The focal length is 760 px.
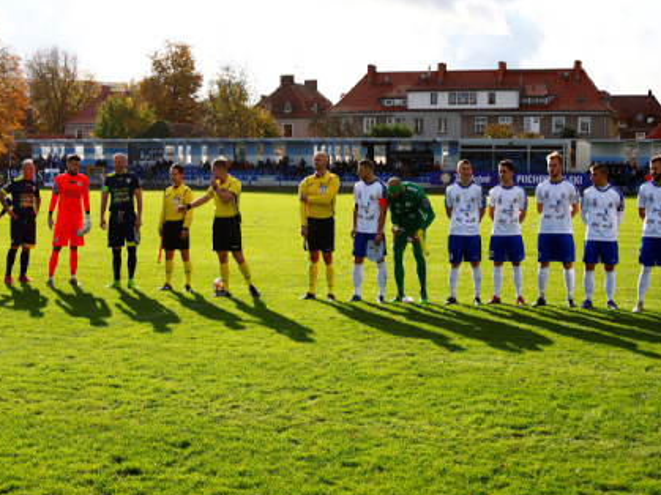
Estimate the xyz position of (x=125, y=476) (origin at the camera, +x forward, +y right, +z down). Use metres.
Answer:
(4.84, -1.29, 1.44)

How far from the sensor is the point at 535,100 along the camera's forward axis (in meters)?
72.3

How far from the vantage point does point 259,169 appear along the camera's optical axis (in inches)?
2033

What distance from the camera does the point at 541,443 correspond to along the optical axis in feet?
17.4

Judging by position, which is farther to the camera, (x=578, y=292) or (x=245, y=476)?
(x=578, y=292)

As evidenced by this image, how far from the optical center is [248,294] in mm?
11593

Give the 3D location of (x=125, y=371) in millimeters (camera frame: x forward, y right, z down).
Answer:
(7173, -1921, 1158)

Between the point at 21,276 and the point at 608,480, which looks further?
the point at 21,276

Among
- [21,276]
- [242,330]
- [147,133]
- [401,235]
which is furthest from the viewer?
[147,133]

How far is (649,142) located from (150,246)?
41518 millimetres

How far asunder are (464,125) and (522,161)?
1901 cm

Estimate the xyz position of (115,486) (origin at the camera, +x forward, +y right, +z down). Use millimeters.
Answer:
(4682, -1306, 1454)

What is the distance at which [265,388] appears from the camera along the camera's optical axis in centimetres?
661

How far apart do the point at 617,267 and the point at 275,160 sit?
42.0m

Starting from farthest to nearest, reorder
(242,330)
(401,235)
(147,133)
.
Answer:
1. (147,133)
2. (401,235)
3. (242,330)

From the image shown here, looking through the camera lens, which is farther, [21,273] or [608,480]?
[21,273]

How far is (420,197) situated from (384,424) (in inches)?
206

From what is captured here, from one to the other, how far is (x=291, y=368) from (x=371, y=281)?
19.7ft

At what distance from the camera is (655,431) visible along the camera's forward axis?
556cm

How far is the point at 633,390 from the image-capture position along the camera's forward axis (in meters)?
6.52

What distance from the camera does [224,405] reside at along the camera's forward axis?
6155 mm

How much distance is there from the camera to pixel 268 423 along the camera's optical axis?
18.9 feet

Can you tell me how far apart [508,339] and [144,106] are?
72757mm
